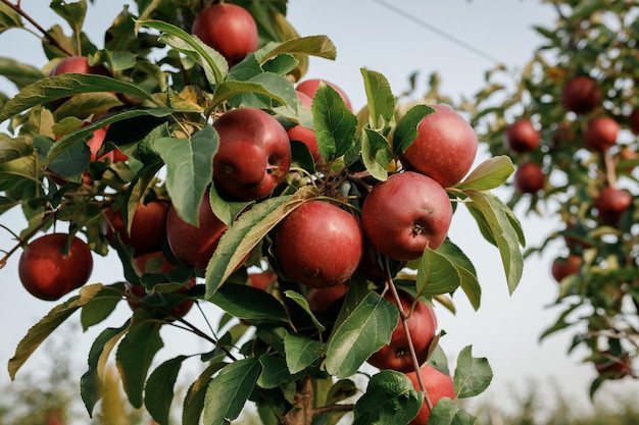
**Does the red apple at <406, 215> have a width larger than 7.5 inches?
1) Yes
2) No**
2) No

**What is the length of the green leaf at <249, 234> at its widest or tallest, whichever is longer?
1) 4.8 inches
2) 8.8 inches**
1) 4.8 inches

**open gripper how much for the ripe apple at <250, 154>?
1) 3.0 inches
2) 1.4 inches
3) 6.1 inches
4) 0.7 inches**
1) 3.0 inches

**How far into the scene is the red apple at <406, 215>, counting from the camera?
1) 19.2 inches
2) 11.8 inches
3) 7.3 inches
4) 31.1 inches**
4) 31.1 inches

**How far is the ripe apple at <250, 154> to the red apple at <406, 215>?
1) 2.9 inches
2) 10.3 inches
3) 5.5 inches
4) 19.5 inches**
3) 5.5 inches

